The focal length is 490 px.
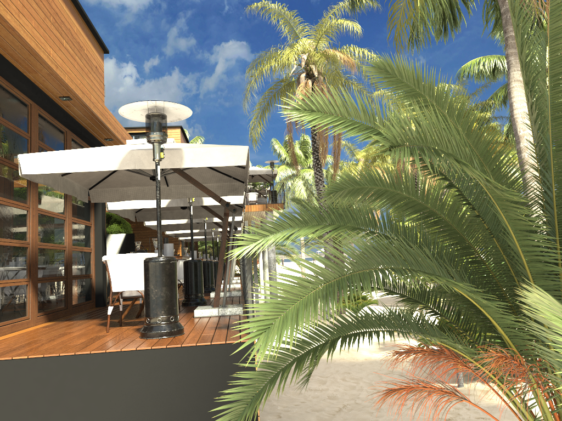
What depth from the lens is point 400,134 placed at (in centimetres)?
232

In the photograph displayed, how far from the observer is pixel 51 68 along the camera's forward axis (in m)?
5.62

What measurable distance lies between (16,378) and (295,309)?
2503 mm

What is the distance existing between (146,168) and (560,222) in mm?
3839

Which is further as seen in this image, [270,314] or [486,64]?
[486,64]

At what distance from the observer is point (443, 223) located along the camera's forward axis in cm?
449

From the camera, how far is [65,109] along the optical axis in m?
7.03

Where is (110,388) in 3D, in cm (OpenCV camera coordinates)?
(-134, 147, 381)

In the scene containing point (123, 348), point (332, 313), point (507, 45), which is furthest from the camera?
point (507, 45)

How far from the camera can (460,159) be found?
2503 mm

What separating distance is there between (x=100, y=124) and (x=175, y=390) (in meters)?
5.27

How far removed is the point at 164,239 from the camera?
6.20m

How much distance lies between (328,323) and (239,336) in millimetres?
14417

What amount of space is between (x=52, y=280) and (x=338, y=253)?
513 centimetres

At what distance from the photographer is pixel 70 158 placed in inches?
200

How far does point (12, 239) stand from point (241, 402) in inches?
147

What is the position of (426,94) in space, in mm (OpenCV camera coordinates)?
(1352, -994, 4531)

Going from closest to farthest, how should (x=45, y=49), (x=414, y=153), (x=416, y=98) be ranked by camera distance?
(x=414, y=153) < (x=416, y=98) < (x=45, y=49)

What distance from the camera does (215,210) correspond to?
35.7 ft

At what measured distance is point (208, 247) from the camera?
38.1 m

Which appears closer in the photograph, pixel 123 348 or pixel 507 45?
pixel 123 348

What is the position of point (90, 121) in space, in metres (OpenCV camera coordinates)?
(-3.01, -1.25, 7.69)

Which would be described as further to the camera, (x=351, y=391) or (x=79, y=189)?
(x=351, y=391)
